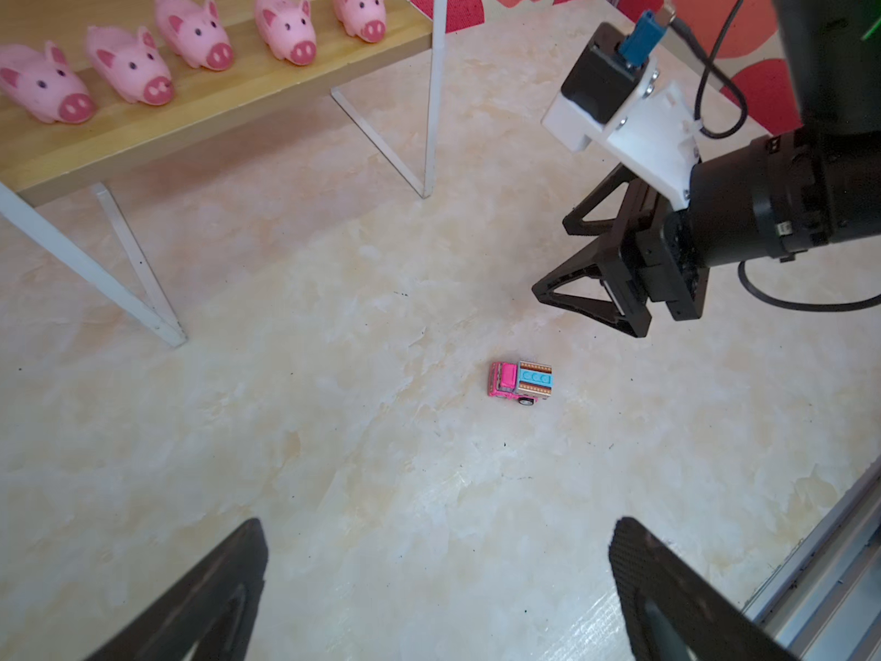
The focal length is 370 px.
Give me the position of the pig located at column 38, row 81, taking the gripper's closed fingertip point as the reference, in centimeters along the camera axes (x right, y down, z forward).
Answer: -20.8, -16.8, 9.8
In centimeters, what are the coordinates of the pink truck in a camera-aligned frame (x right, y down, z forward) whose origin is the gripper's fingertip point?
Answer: 6.7, -0.4, 21.5
